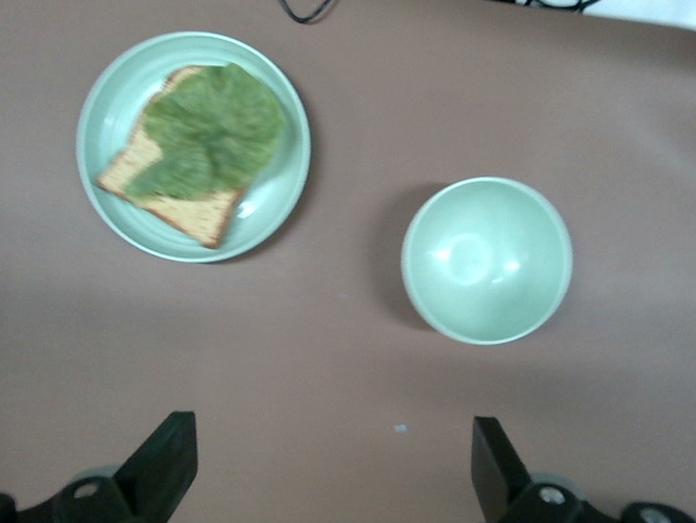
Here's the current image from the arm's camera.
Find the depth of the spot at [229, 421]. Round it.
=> 0.43 meters
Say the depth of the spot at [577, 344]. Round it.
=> 0.43 meters
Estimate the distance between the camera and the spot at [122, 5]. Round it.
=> 0.44 meters
